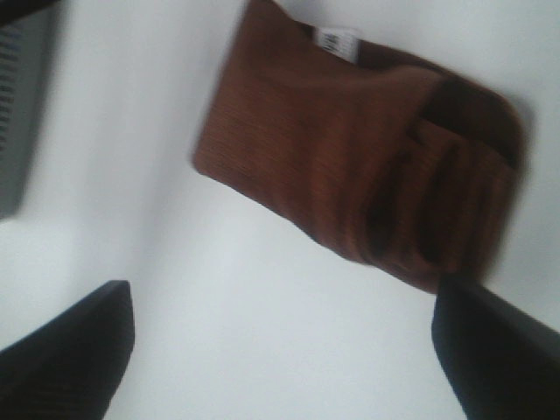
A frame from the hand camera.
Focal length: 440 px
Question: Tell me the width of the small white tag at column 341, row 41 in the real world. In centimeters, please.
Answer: 1.6 centimeters

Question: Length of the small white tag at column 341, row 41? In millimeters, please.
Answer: 26 millimeters

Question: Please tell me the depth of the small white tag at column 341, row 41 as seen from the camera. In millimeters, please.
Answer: 258 millimeters

